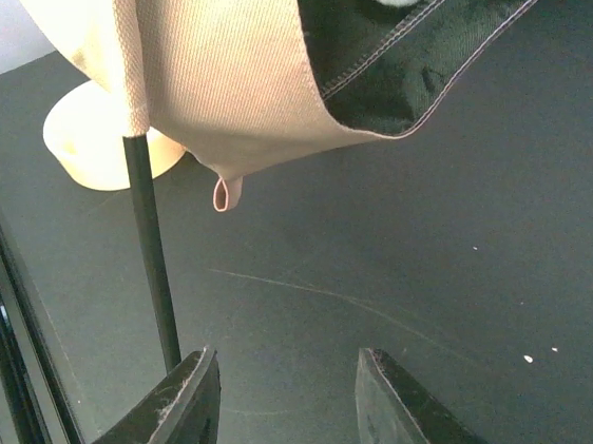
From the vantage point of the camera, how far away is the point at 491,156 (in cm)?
34.8

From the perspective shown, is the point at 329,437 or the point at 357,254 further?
the point at 357,254

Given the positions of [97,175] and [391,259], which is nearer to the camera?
[391,259]

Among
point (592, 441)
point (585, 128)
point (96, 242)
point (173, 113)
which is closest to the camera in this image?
point (173, 113)

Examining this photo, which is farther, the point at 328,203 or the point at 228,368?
the point at 328,203

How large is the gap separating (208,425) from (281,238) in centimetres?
22.5

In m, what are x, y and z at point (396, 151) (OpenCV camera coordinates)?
(0.085, -0.060, 0.359)

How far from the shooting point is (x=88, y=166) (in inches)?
13.08

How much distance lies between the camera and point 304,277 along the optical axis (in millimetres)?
288

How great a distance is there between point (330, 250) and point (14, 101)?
1.351 feet

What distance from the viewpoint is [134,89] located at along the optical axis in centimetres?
9.2

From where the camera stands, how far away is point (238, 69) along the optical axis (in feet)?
0.336

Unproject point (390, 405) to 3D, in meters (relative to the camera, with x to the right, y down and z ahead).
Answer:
(0.016, 0.031, 0.070)

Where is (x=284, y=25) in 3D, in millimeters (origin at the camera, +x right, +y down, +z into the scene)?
(-3, -45, 95)

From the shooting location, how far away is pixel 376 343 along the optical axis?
25.7 centimetres

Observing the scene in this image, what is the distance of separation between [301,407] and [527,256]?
18.3 centimetres

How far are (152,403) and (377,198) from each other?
28.0 centimetres

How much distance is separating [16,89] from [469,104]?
0.500m

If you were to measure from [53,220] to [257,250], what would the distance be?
0.592ft

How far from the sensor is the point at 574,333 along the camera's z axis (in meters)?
0.253

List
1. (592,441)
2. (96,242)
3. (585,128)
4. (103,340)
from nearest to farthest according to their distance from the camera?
(592,441) < (103,340) < (96,242) < (585,128)

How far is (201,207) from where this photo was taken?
334mm

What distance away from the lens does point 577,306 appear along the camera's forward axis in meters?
0.263
